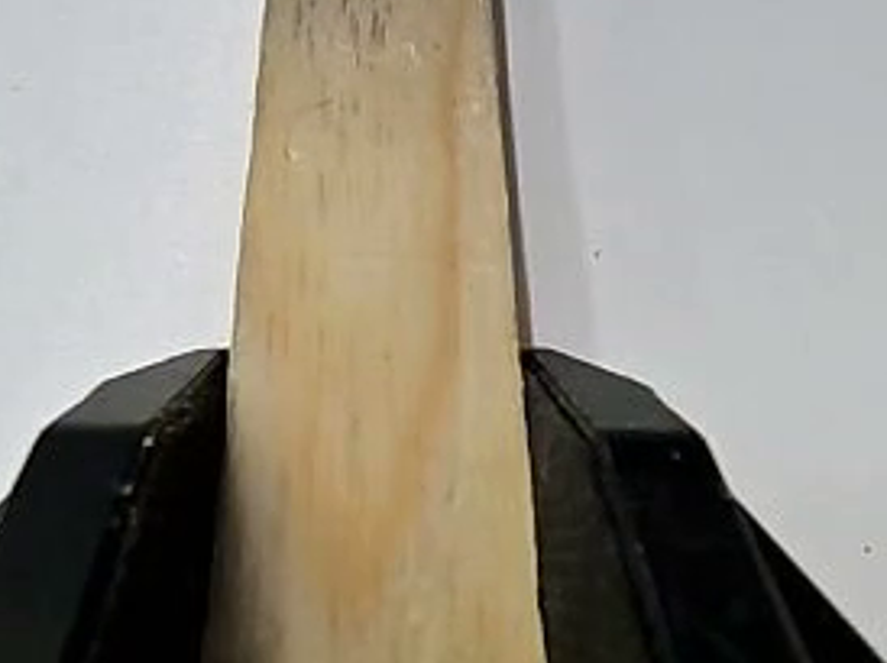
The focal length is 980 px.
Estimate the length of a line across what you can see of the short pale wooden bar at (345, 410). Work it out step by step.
True size ≈ 2.8 cm
Edge pixels: (229, 417), (524, 400)
Size in the image = √((524 − 229)² + (417 − 400)²) = 295 px
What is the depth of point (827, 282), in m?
0.111
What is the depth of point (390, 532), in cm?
8.6
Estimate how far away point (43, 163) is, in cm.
12.1
